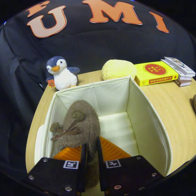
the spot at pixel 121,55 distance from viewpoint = 0.57 metres
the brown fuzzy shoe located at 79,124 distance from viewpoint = 0.14 metres
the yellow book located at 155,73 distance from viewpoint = 0.39 metres
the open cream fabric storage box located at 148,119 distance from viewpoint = 0.15 metres
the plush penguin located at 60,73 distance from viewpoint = 0.39 metres
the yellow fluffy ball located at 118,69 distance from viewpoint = 0.35 metres
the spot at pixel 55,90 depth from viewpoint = 0.52 metres
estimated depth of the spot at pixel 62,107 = 0.23 metres
